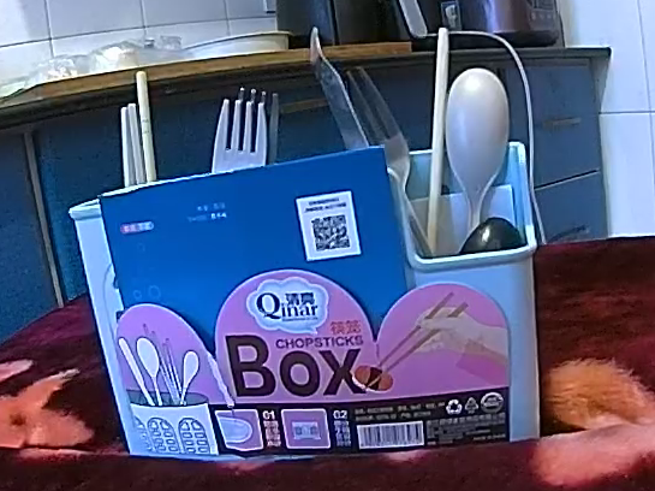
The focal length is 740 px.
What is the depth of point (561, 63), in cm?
140.8
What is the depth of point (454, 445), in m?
0.294
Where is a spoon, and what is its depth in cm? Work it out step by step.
Position in the image: (480, 107)
Opposite edges: (477, 67), (477, 225)
Span in pixels = 225 - 67 = 158 px
True span ≈ 7.0 cm
Distance from the camera = focal length · true span / span in pixels = 740 · 7.0 / 158 = 32.8 cm
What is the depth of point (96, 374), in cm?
42.1
